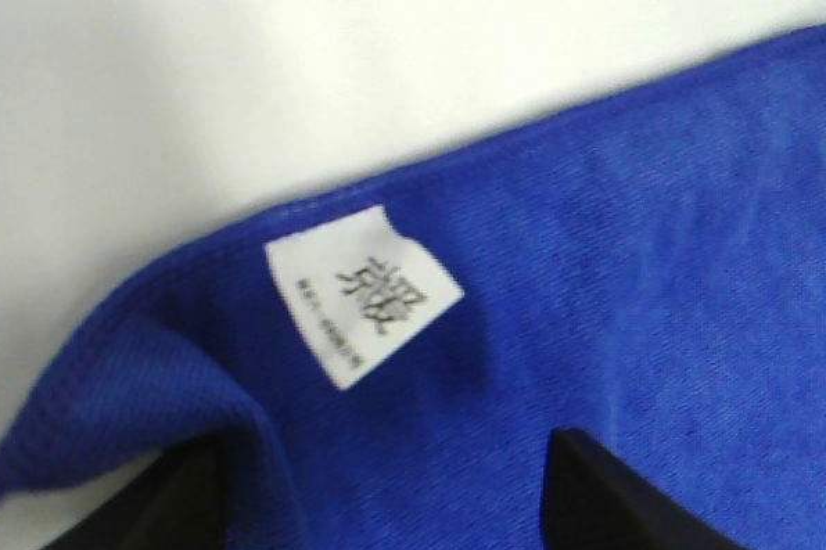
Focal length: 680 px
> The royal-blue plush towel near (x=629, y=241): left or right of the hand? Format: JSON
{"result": "right"}
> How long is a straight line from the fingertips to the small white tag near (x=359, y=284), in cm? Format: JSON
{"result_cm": 3.5}
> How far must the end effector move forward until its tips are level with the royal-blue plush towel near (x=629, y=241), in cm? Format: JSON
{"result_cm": 4.9}
